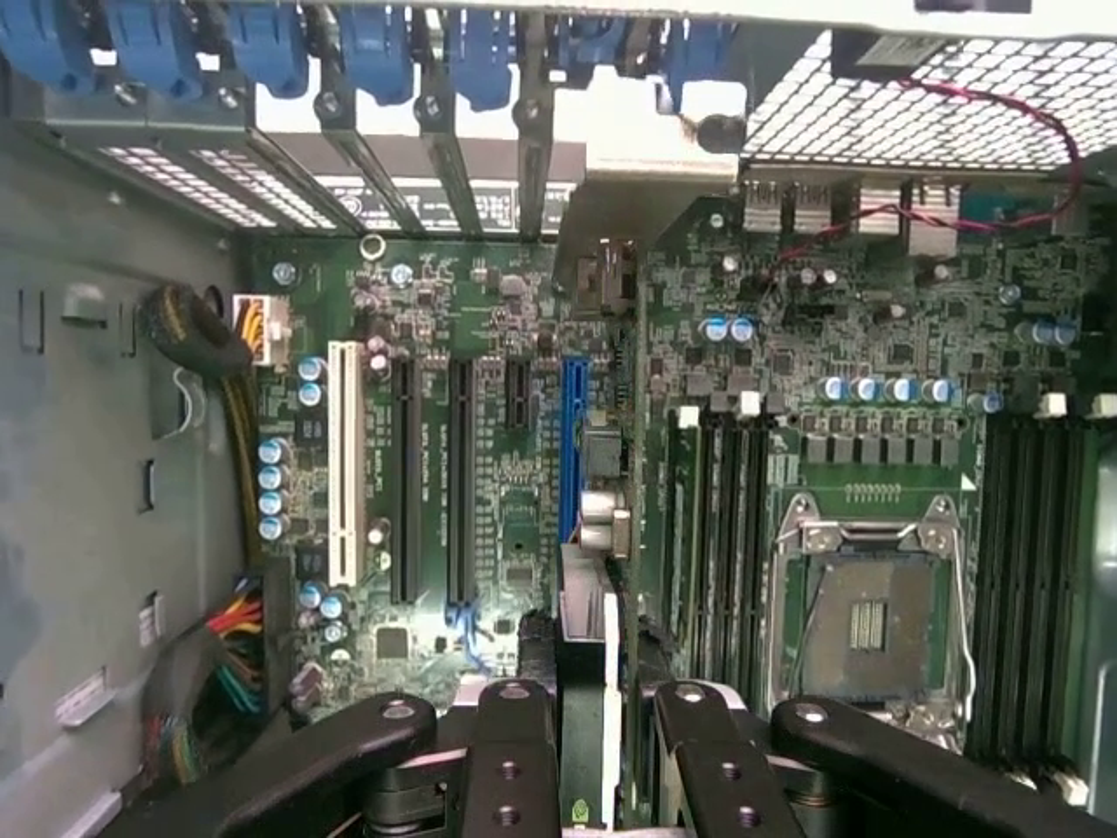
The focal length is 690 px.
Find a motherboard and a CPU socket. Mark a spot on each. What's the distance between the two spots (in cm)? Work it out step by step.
Motherboard: at (489, 524), depth: about 25.5 cm
CPU socket: at (873, 611), depth: about 26.4 cm
Difference in the image plane: about 15.2 cm
Depth difference = 26.4 - 25.5 = 0.9 cm
Distance = sqrt(difference in the image plane^2 + depth difference^2) = sqrt(15.2^2 + 0.9^2) = 15.2 cm
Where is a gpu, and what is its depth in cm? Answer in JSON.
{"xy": [590, 611], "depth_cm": 13.6}
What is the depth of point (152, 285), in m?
0.193
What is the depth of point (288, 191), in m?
0.188
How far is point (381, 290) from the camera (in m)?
0.249
